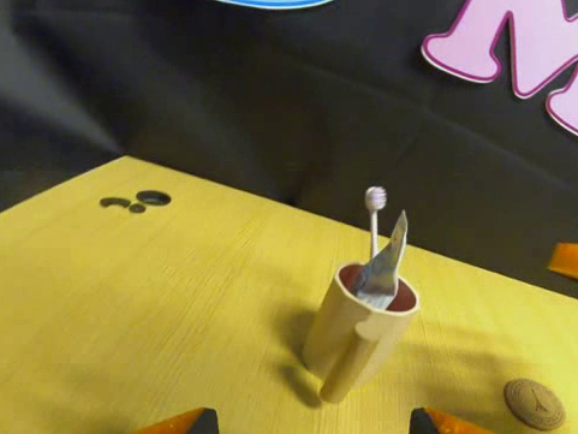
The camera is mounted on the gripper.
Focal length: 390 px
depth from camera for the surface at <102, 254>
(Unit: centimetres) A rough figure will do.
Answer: 37
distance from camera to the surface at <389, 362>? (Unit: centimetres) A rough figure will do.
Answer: 34
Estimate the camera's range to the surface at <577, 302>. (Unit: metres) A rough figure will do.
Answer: 0.63
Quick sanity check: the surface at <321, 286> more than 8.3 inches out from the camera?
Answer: Yes.
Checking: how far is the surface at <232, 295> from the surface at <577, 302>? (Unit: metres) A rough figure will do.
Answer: 0.72
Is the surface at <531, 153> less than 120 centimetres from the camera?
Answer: Yes.
